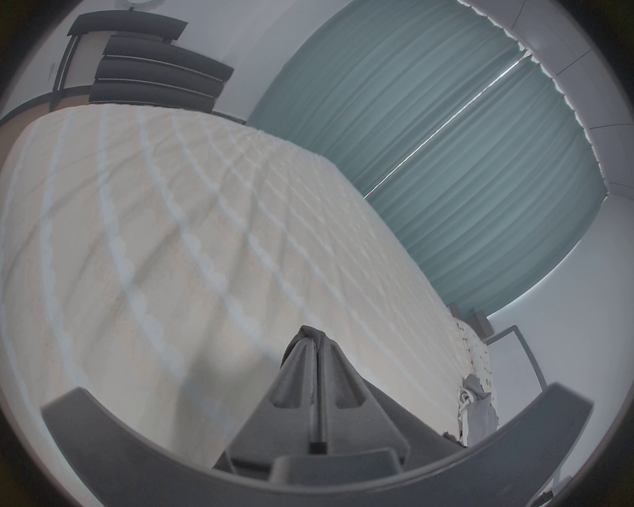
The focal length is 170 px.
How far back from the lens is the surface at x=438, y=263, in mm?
1328 millimetres
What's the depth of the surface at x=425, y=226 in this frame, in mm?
1280 millimetres
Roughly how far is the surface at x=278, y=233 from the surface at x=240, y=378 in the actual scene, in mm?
211 millimetres
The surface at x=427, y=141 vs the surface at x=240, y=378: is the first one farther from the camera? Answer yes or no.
Yes
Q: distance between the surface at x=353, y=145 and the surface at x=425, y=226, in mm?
916 millimetres
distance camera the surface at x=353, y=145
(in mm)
1295 millimetres
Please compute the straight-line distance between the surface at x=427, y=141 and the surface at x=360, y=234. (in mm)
1194 millimetres
